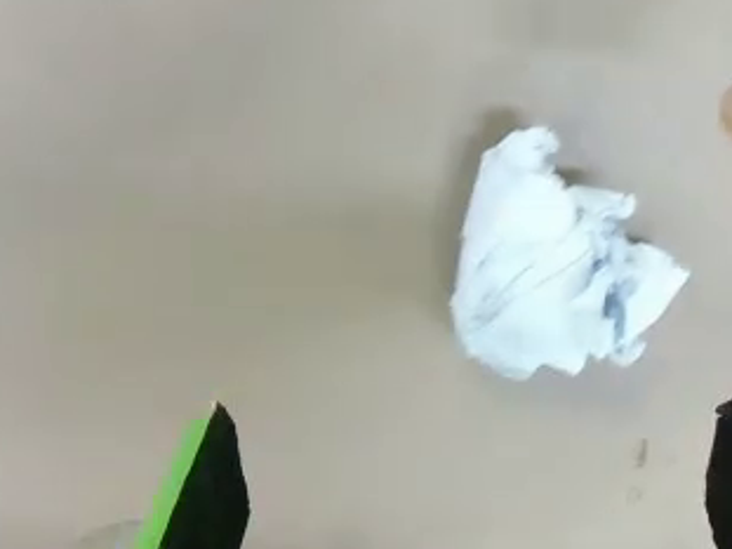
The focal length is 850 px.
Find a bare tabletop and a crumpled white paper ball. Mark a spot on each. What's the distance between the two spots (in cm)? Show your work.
Bare tabletop: pixel (43, 53), depth: about 18.4 cm
Crumpled white paper ball: pixel (559, 255), depth: about 18.6 cm
Difference across the image: about 12.8 cm
Depth difference = 18.6 - 18.4 = 0.2 cm
Total distance = sqrt(difference across the image^2 + depth difference^2) = sqrt(12.8^2 + 0.2^2) = 12.8 cm
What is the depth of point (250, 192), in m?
0.199
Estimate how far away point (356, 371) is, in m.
0.214
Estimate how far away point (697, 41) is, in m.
0.206
